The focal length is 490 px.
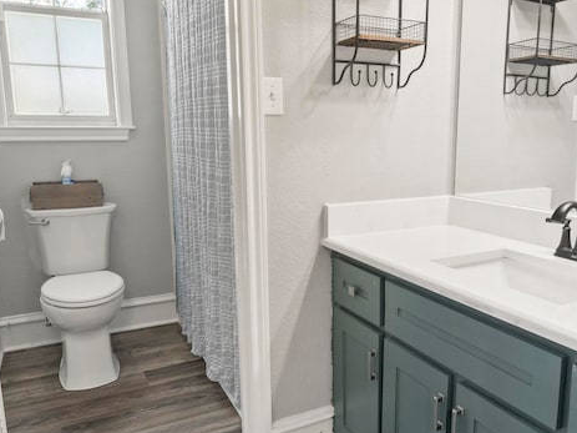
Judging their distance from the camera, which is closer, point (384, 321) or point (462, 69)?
point (384, 321)

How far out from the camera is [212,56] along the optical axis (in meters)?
1.94

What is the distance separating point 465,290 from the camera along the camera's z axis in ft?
3.67

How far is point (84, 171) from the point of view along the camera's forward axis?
9.45 ft

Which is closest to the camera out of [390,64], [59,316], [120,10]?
[390,64]

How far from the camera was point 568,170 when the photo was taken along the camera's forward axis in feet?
4.91

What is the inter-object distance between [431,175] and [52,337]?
2.34 meters

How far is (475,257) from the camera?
1.52 meters

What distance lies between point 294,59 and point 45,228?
1.70 meters

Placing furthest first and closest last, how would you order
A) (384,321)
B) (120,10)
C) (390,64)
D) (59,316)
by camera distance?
1. (120,10)
2. (59,316)
3. (390,64)
4. (384,321)

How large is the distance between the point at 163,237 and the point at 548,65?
2345 millimetres

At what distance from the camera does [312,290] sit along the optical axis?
1789mm

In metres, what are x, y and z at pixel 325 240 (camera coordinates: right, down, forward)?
(0.14, 0.09, 1.74)

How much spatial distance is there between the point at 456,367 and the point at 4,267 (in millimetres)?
2561

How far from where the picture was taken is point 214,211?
6.91ft

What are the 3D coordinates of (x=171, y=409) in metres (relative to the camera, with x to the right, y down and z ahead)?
(-0.52, 0.87, 2.23)

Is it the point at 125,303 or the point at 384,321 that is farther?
the point at 125,303

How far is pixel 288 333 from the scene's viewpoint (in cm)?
178

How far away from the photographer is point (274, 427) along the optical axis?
1.81 meters

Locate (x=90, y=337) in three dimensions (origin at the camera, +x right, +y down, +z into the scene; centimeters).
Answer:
(-96, 59, 247)

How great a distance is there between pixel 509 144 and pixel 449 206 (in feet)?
1.10

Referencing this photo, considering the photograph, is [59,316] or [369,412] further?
[59,316]

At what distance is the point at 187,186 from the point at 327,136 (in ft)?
3.35
